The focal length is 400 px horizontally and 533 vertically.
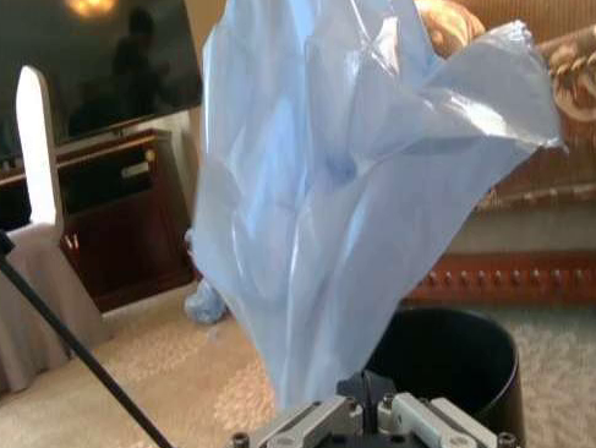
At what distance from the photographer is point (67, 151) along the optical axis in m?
2.10

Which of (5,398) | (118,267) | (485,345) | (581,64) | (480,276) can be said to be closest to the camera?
(485,345)

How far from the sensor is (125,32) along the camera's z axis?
2209mm

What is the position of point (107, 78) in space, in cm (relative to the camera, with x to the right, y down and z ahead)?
(-97.6, -55.7, 219.5)

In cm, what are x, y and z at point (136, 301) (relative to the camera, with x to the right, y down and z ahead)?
(-85.3, 31.4, 219.5)

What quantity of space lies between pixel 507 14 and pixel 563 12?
0.19 metres

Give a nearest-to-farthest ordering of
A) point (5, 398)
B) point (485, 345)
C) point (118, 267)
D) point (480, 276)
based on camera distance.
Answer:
1. point (485, 345)
2. point (480, 276)
3. point (5, 398)
4. point (118, 267)

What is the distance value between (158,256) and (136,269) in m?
0.12

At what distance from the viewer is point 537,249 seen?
0.80 meters

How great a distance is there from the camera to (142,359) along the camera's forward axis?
1433 millimetres

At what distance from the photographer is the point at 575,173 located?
2.153 feet

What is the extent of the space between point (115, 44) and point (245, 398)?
1754 mm

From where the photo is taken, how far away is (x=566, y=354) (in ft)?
2.51

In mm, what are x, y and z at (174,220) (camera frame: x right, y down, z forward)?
(-667, -9, 2257)

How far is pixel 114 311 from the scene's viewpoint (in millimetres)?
2140

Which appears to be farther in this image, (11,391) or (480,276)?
(11,391)

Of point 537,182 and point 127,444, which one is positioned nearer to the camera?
point 537,182

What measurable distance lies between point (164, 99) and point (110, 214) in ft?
1.84

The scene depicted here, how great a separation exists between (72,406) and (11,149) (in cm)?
124.4

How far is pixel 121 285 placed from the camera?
7.120ft

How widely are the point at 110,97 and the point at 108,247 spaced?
59.2 centimetres

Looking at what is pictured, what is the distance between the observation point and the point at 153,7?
7.382 feet

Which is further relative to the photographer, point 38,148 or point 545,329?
point 38,148
